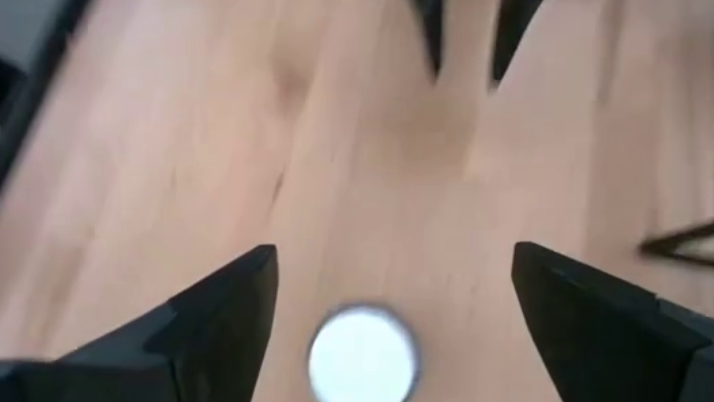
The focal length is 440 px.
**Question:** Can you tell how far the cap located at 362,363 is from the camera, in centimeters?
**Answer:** It's roughly 20.4 centimeters from the lens.

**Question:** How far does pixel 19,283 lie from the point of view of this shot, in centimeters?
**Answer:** 33.0 centimeters or so.

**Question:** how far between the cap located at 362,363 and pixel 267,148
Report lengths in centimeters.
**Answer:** roughly 20.9 centimeters

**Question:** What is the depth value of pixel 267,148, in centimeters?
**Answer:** It's roughly 35.8 centimeters from the lens.

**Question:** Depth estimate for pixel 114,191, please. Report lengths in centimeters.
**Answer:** Depth: 35.3 centimeters.

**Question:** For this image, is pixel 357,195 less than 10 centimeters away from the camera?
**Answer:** No.

